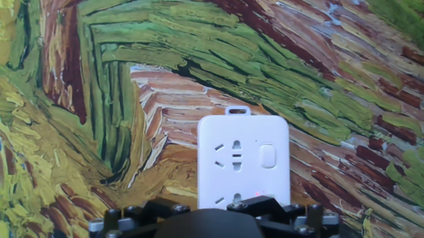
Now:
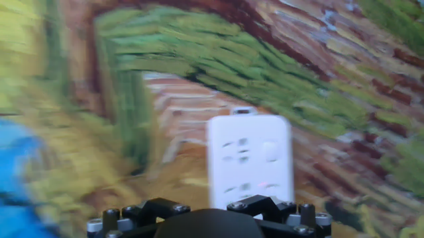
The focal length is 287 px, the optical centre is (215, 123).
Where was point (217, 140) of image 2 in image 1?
[208, 142]
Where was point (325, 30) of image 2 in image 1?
[329, 25]
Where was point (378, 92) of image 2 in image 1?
[385, 93]
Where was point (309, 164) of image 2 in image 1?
[308, 172]
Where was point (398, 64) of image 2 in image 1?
[406, 63]
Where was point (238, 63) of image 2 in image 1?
[234, 57]
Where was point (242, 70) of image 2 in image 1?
[240, 65]
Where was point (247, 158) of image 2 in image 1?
[240, 163]
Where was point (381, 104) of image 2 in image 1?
[389, 106]
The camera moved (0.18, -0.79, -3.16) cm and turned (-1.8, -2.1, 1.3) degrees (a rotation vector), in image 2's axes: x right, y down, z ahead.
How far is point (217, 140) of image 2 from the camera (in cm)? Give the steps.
Match in image 1: (208, 142)
Lens distortion: small
Corrected for the turn = (208, 142) rotated by (1.8, 2.1, -1.3) degrees = (219, 133)
Disparity in y = 133 - 140 = -7 px, too small to triangulate
Depth by eye ≈ 26.5 cm
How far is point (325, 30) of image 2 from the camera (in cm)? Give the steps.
Match in image 1: (329, 25)
Lens distortion: small
Corrected for the turn = (329, 25) rotated by (1.8, 2.1, -1.3) degrees = (340, 10)
Disparity in y = 10 - 30 = -20 px
Pixels from centre = 10 - 123 = -113 px
Depth = (focal length · move down - pixels from centre · move ahead) / disparity = (287 · (-0.79) - (-113) · (-3.16)) / (-20) = (-226.73 - 357.08) / (-20) = -583.81 / (-20) = 29.2 cm
